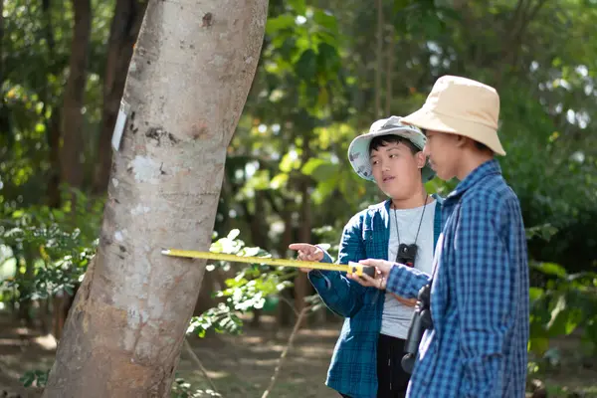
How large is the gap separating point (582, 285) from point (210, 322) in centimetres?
371

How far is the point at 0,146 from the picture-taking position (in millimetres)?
11008

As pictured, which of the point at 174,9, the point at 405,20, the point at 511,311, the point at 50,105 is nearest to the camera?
the point at 511,311

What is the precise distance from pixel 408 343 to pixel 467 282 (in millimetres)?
359

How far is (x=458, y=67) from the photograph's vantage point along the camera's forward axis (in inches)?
516

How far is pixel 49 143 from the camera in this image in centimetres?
1166

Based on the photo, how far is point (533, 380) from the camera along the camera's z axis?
7312 millimetres

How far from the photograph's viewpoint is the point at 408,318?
3.64m

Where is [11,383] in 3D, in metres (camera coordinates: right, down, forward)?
(-2.18, 1.40, 6.84)

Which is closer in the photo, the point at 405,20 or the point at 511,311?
the point at 511,311

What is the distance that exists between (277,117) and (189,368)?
5603 mm

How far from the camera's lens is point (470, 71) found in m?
12.5

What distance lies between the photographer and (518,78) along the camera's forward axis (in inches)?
510

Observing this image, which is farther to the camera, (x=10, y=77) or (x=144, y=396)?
(x=10, y=77)

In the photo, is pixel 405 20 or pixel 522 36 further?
pixel 522 36

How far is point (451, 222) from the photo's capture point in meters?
2.89

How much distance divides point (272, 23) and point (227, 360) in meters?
3.77

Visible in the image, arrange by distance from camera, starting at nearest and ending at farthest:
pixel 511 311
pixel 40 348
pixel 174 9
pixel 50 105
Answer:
1. pixel 511 311
2. pixel 174 9
3. pixel 40 348
4. pixel 50 105

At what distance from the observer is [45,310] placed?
1130 centimetres

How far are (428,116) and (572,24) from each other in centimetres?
1111

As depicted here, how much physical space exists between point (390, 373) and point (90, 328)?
1209 millimetres

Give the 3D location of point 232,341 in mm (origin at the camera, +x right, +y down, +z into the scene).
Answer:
(-853, 1840, 11594)

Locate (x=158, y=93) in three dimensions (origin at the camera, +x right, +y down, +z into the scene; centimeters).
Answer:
(-53, -40, 343)
